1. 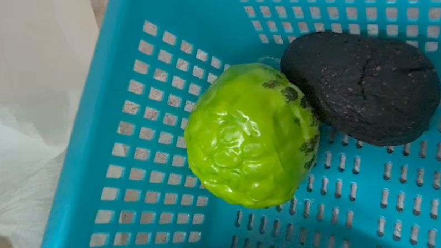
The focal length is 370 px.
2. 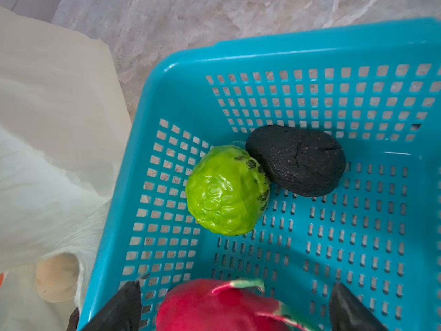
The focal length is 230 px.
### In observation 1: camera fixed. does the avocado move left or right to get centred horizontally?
left

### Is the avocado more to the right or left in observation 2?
right

